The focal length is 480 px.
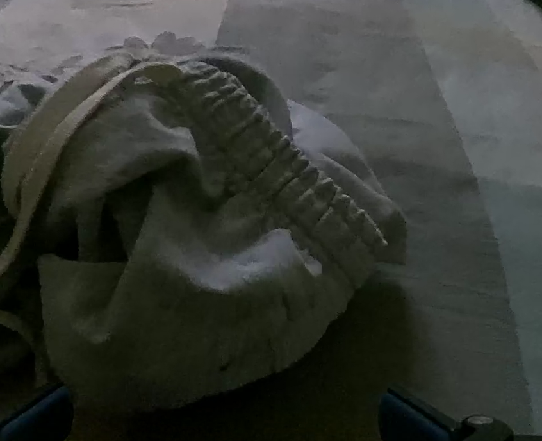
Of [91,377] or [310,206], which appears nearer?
[91,377]

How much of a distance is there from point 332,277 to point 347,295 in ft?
0.050

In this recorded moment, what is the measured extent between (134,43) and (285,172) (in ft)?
1.177

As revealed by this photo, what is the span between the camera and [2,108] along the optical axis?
0.236 metres

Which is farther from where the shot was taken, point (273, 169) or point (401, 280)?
point (401, 280)

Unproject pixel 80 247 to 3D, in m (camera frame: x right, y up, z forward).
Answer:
(-0.075, -0.009, 0.179)

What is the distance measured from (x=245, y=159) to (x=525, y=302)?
21.8 cm

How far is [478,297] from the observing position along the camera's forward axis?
0.972 feet

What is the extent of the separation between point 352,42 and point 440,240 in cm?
28.9

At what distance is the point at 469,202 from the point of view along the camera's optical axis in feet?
1.167

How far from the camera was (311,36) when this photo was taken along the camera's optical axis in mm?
519

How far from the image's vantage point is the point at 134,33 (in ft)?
1.678

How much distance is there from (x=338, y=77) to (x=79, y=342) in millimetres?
372

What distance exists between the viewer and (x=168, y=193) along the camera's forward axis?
7.46 inches

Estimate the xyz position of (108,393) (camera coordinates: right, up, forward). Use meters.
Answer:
(-0.067, -0.070, 0.180)

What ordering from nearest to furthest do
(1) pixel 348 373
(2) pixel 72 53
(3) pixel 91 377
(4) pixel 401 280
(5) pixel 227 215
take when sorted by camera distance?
(3) pixel 91 377 → (5) pixel 227 215 → (1) pixel 348 373 → (4) pixel 401 280 → (2) pixel 72 53

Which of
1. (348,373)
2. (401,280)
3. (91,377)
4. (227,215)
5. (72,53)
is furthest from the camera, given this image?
(72,53)

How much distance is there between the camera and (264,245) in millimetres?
199

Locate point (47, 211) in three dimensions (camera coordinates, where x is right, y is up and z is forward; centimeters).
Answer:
(-9.4, 0.6, 18.9)

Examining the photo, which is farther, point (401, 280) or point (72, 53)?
point (72, 53)

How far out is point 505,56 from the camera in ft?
1.800

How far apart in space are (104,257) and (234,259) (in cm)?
5.3

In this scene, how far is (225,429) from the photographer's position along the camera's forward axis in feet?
0.752
